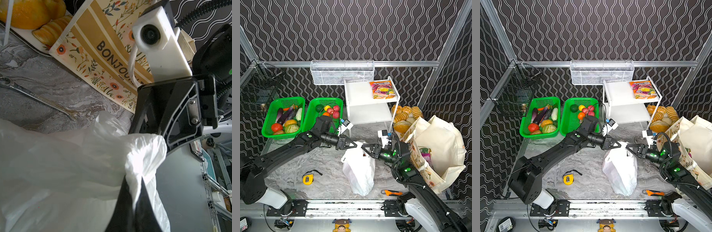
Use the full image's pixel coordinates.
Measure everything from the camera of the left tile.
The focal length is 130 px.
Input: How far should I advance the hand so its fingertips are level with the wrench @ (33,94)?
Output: 225 mm
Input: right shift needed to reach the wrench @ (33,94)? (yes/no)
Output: No
